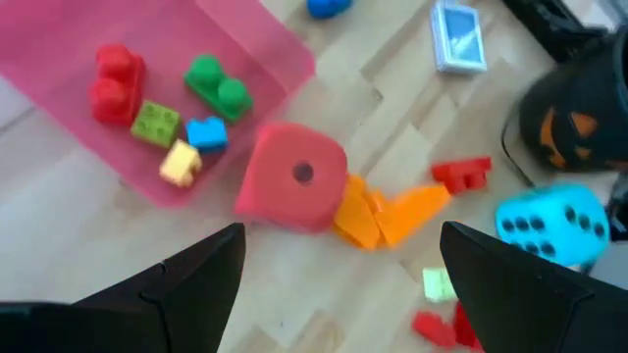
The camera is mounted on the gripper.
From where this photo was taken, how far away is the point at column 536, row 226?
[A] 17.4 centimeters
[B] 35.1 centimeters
B
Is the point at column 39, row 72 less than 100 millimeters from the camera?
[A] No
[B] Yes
A
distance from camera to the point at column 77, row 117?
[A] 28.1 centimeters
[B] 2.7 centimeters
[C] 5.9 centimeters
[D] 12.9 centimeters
A
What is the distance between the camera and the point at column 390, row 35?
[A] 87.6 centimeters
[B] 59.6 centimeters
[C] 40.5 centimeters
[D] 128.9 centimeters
C
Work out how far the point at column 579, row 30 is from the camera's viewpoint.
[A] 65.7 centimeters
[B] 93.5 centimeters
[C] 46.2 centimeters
C
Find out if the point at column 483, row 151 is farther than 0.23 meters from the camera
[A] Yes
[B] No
A
